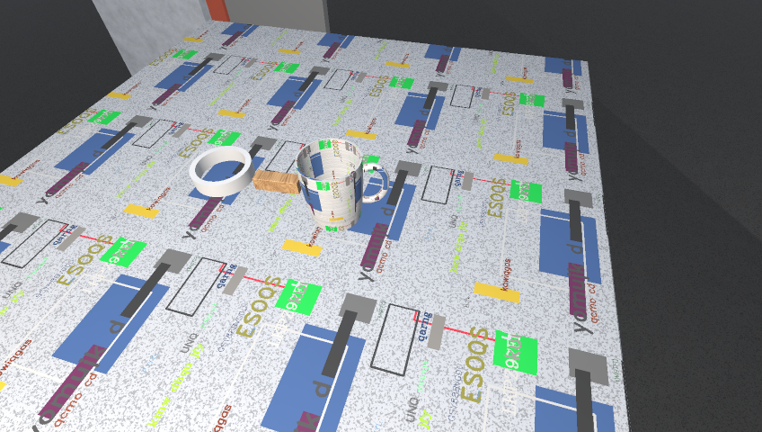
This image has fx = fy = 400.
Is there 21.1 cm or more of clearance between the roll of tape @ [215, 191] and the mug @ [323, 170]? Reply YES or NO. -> NO
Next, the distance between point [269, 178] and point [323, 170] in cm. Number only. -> 9.3
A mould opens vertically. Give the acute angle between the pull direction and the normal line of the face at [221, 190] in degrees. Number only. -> 90
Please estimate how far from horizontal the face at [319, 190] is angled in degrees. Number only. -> 89
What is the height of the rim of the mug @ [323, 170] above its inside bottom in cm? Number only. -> 9.4
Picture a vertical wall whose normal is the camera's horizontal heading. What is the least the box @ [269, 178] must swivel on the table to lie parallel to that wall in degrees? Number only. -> 10
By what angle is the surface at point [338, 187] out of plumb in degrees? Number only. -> 1
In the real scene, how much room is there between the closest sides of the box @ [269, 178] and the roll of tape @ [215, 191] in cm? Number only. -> 1.4
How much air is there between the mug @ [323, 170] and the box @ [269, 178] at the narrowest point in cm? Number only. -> 3.3
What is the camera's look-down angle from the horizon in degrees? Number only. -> 48
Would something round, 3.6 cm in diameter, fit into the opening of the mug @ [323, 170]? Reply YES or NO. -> YES
